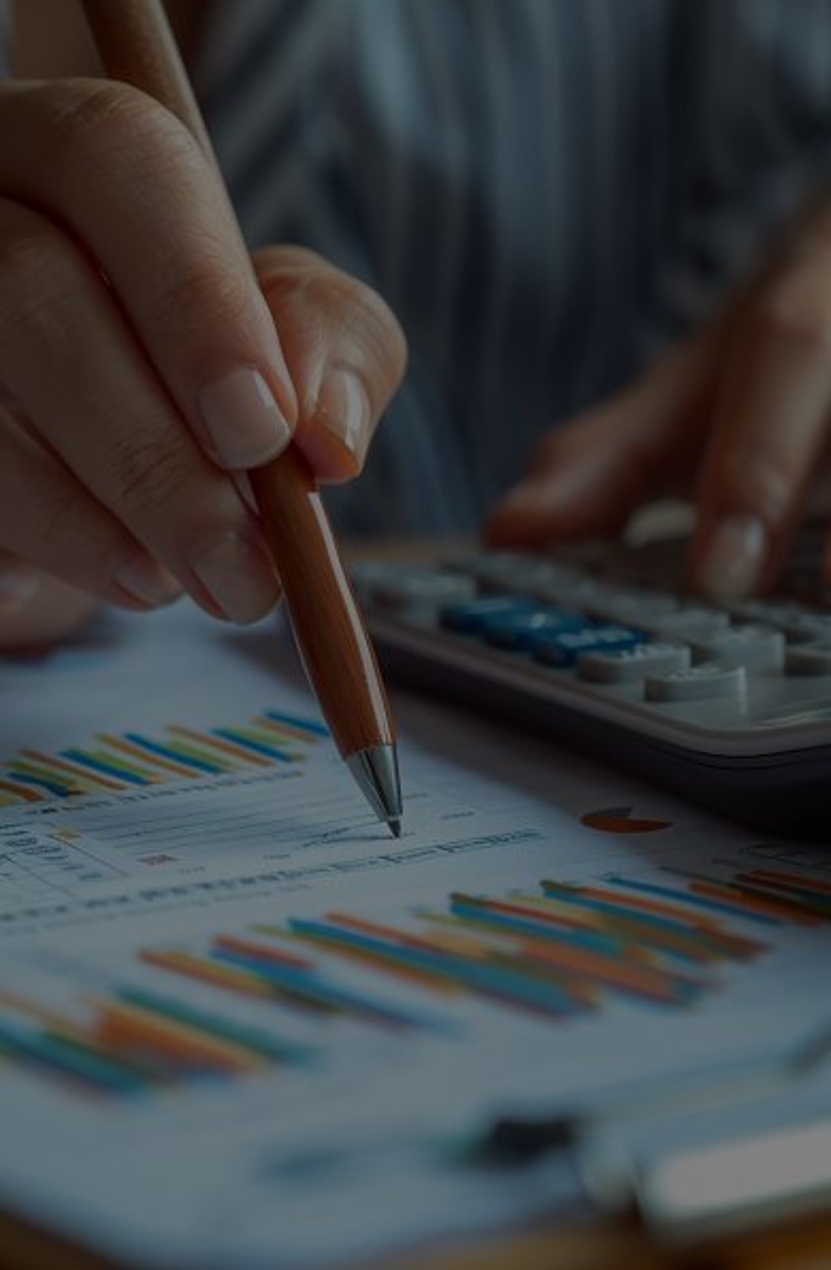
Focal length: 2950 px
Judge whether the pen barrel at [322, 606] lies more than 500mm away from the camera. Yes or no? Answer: no
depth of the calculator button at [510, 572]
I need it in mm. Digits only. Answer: 496
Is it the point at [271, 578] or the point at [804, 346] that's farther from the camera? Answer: point at [804, 346]
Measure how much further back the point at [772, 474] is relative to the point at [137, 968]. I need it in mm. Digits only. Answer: 188
